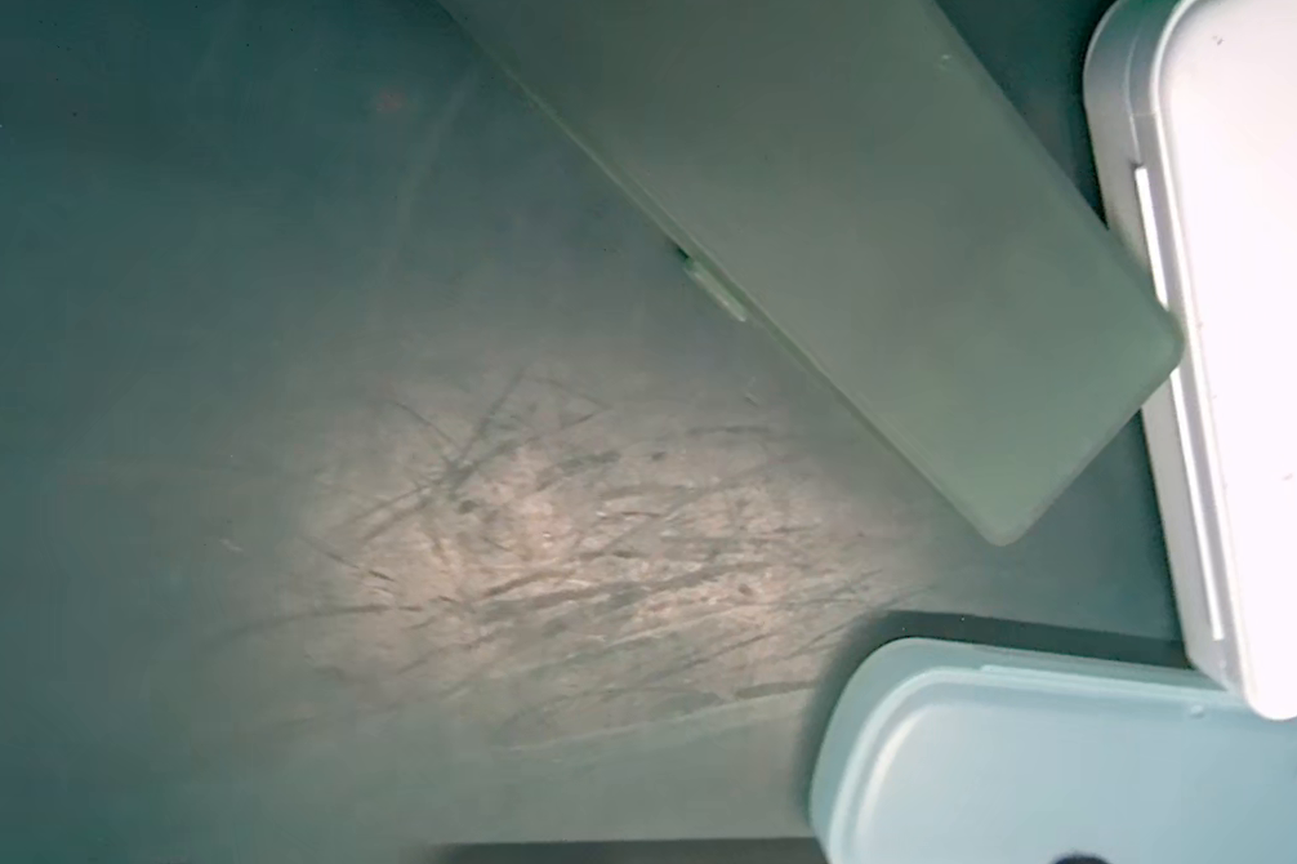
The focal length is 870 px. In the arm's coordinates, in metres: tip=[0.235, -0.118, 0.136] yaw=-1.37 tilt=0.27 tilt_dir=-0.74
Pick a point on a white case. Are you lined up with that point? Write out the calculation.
White case: pixel (1284, 75)
Where the gripper would land: (522, 424)
Gap right in the image: about 0.168 m
Gap up in the image: about 0.074 m
Image right, in the arm's axes = (cos(yaw), sin(yaw)) = (cos(-1.37), sin(-1.37)) = (0.199, -0.980)
Image up, in the arm's axes = (-sin(yaw), cos(yaw)) = (0.980, 0.199)
Move = gap right * image right + gap up * image up = 0.168 * (0.199, -0.980) + 0.074 * (0.980, 0.199) = (0.106, -0.150) m
Goal = tip + move = (0.235, -0.118) + (0.106, -0.150) = (0.341, -0.268) m
Length of the move = sqrt(0.106^2 + (-0.150)^2) = 0.184 m
Lined up (within 0.02 m)? 0.184 >= 0.02, so no
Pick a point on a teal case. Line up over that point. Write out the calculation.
Teal case: pixel (993, 762)
Where the gripper would land: (522, 424)
Gap right in the image: about 0.132 m
Gap up in the image: about -0.107 m
Image right, in the arm's axes = (cos(yaw), sin(yaw)) = (cos(-1.37), sin(-1.37)) = (0.199, -0.980)
Image up, in the arm's axes = (-sin(yaw), cos(yaw)) = (0.980, 0.199)
Move = gap right * image right + gap up * image up = 0.132 * (0.199, -0.980) + (-0.107) * (0.980, 0.199) = (-0.079, -0.151) m
Goal = tip + move = (0.235, -0.118) + (-0.079, -0.151) = (0.156, -0.269) m
Length of the move = sqrt((-0.079)^2 + (-0.151)^2) = 0.170 m
Lined up already (within 0.02 m)? 0.170 >= 0.02, so no
